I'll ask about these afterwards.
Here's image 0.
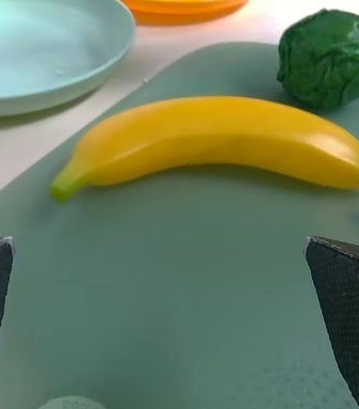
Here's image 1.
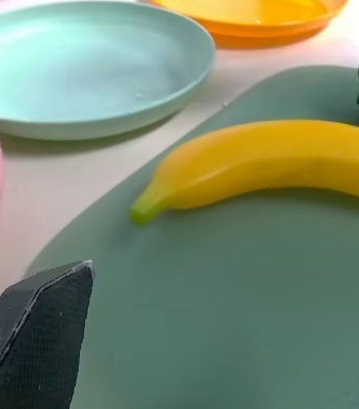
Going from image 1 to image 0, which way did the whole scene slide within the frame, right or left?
left

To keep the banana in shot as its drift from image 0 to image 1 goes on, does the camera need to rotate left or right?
right

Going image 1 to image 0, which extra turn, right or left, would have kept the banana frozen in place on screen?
left

